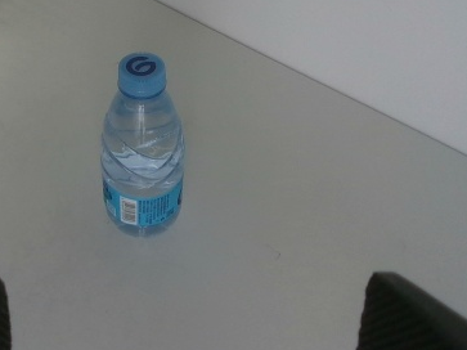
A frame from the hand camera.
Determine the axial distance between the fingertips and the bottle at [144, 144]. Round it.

Around 28 cm.

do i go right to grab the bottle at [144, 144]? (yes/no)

No.

